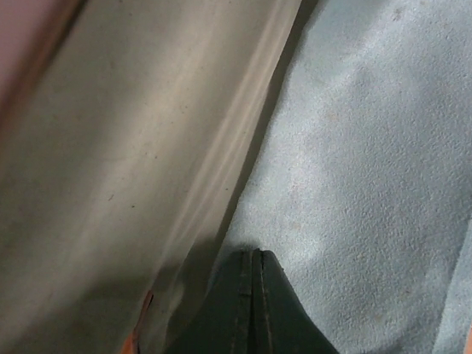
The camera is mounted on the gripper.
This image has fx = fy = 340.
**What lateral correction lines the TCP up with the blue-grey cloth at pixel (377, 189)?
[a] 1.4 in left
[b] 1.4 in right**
[b]

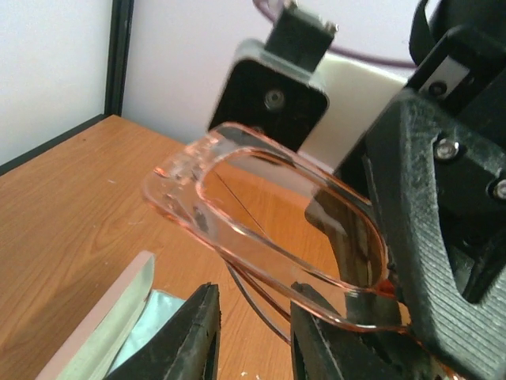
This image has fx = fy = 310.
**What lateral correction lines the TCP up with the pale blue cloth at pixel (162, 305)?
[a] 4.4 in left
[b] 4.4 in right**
[a]

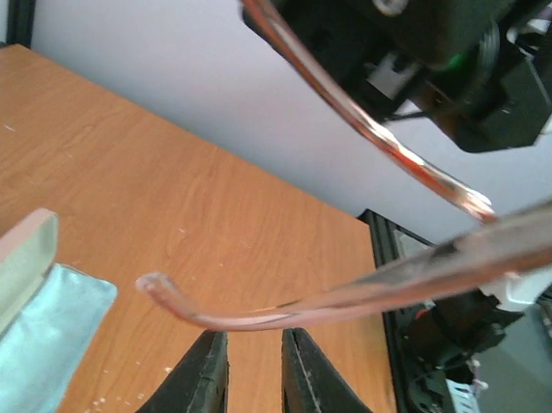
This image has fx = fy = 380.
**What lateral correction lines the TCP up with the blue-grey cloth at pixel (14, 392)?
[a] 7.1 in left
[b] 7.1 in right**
[a]

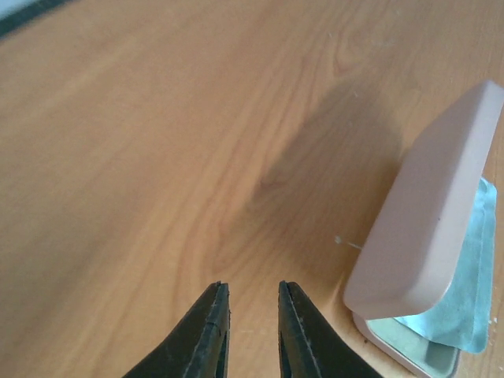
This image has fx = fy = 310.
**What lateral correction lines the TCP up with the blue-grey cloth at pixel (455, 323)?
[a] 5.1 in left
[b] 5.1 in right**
[b]

